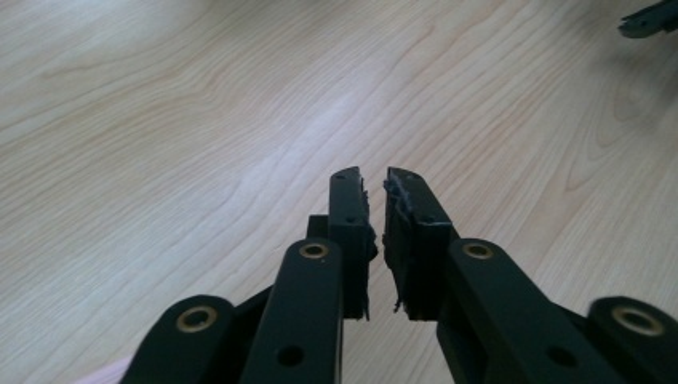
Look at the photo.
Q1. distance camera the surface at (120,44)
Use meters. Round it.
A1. 0.17

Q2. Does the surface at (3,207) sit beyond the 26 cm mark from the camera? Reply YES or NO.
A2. NO

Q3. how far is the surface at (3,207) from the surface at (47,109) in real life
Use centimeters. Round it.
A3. 5

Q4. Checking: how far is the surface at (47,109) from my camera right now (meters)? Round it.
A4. 0.15

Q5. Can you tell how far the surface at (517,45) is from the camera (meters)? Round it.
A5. 0.23

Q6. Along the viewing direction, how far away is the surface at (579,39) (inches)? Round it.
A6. 10

